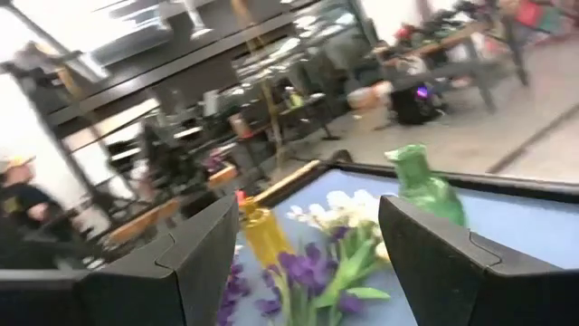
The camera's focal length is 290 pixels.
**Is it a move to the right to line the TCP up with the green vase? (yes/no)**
yes

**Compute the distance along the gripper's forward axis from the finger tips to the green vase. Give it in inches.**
8.2 in

